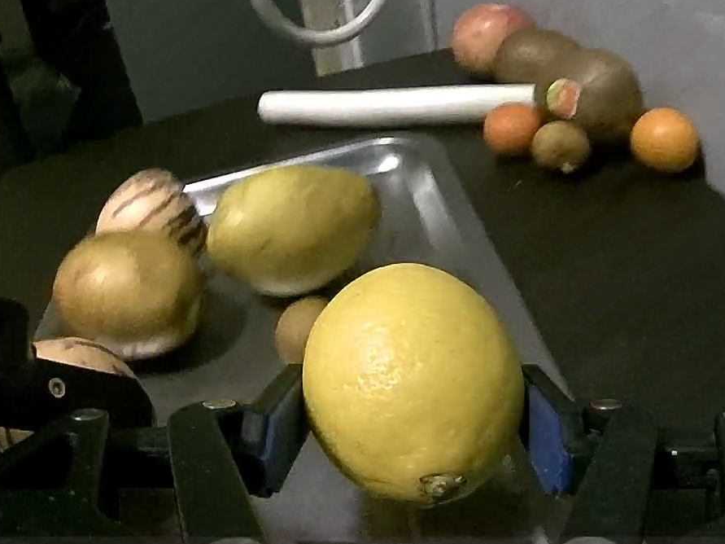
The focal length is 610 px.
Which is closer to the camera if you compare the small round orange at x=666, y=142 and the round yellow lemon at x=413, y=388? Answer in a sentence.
I'd say the round yellow lemon.

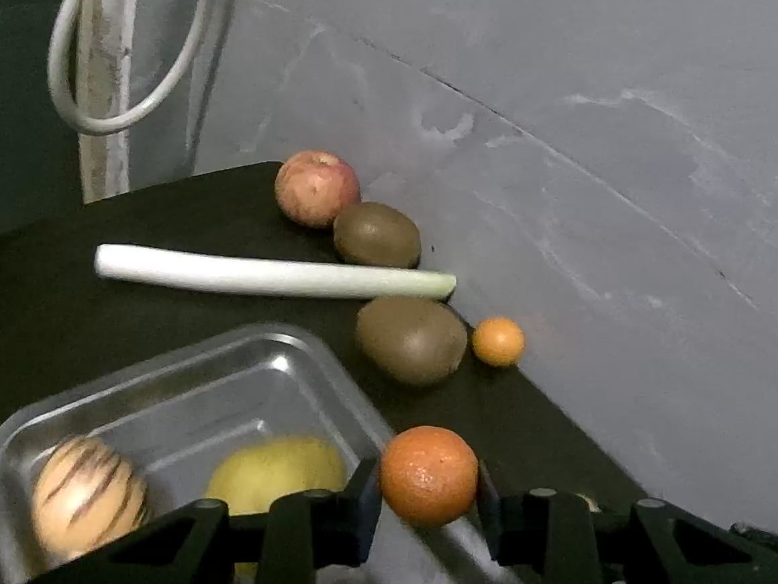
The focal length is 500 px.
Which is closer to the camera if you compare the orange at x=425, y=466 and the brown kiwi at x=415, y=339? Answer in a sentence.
I'd say the orange.

